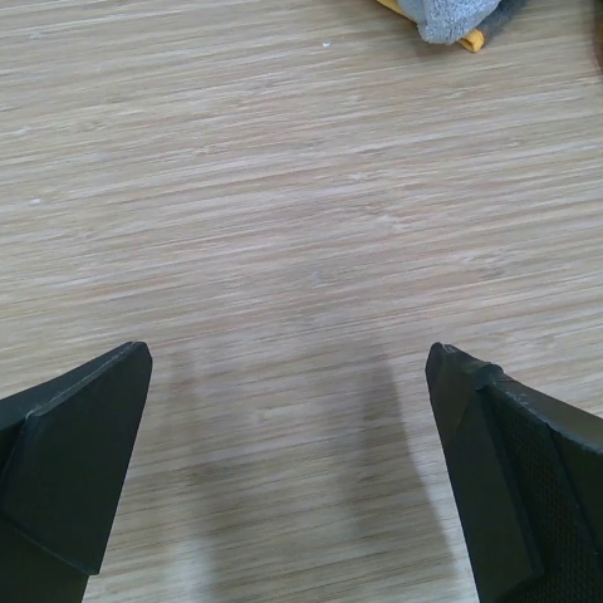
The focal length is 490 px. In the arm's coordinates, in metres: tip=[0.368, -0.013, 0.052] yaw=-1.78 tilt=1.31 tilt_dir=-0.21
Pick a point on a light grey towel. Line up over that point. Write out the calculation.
Light grey towel: at (445, 21)
Where the gripper would land: (288, 392)
Gap right in the picture ≈ 0.071 m
Gap up in the picture ≈ 0.164 m
Picture right, in the arm's axes = (cos(yaw), sin(yaw)) = (cos(-1.78), sin(-1.78)) = (-0.208, -0.978)
Picture up, in the arm's axes = (-sin(yaw), cos(yaw)) = (0.978, -0.208)
Move = gap right * picture right + gap up * picture up = 0.071 * (-0.208, -0.978) + 0.164 * (0.978, -0.208) = (0.146, -0.104) m
Goal = tip + move = (0.368, -0.013) + (0.146, -0.104) = (0.514, -0.117) m
Length of the move = sqrt(0.146^2 + (-0.104)^2) = 0.179 m
Lined up before moving (within 0.02 m)? 0.179 >= 0.02, so no
